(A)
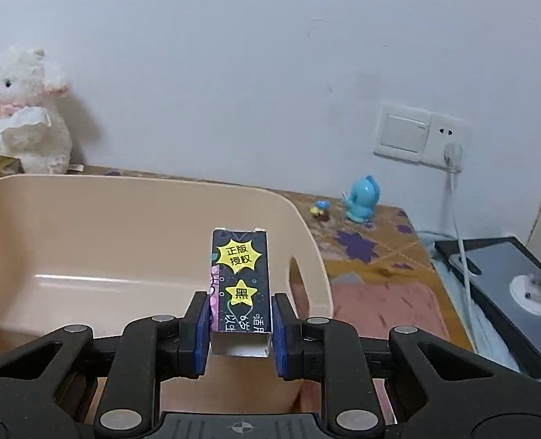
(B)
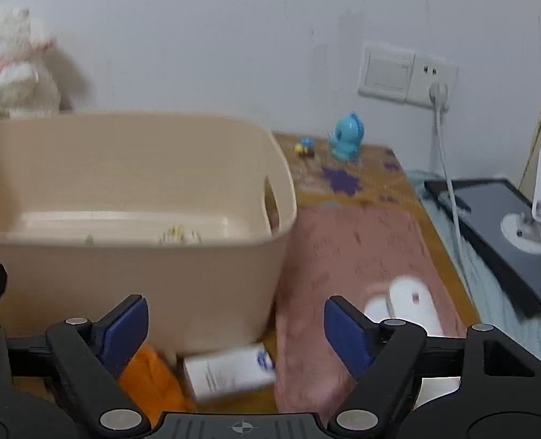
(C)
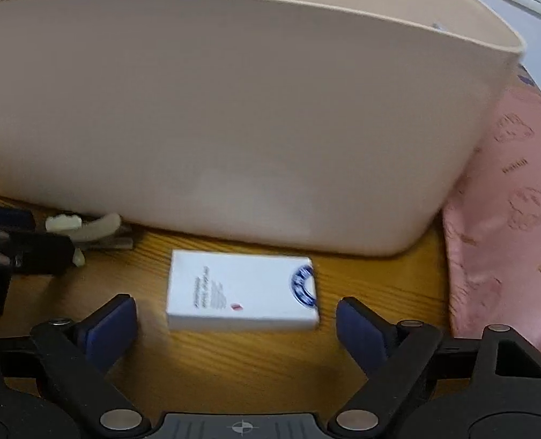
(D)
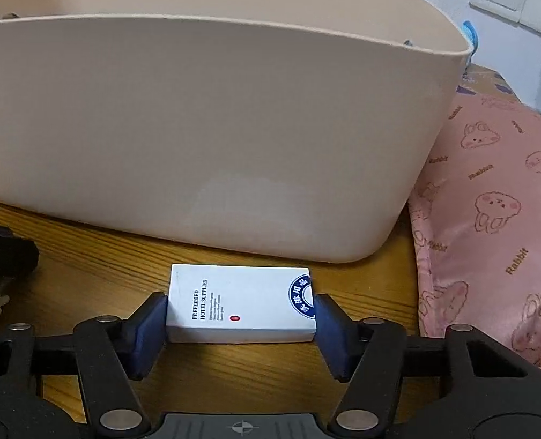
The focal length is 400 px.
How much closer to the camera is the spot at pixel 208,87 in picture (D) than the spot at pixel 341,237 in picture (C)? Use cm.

5.1cm.

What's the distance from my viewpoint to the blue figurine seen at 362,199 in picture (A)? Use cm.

58.3cm.

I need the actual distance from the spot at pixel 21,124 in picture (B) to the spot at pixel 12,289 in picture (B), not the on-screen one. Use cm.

20.8cm.

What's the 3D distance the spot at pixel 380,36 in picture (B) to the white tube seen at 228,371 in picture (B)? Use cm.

54.5cm.

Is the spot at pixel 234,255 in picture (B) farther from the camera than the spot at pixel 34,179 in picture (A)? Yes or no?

No.

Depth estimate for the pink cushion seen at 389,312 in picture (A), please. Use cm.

30.8cm.

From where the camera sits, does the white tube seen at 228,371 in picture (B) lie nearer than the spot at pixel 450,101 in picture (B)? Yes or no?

Yes.

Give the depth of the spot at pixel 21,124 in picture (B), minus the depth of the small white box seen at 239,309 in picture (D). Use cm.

18.9cm.

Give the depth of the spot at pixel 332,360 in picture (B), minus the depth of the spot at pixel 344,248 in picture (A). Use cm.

-29.5cm.

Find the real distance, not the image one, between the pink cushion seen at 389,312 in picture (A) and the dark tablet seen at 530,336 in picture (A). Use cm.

32.3cm.

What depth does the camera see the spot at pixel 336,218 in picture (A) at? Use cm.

60.4cm.

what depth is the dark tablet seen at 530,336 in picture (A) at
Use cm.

45.9cm.

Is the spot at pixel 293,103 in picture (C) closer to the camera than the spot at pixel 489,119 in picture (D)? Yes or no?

Yes.

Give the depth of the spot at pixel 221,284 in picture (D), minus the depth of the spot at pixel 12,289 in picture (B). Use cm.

-5.5cm.

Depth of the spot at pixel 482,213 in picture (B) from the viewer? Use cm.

58.1cm.

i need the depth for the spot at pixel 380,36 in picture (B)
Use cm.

57.3cm.

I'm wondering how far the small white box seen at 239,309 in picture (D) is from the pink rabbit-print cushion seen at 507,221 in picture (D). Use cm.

11.9cm.

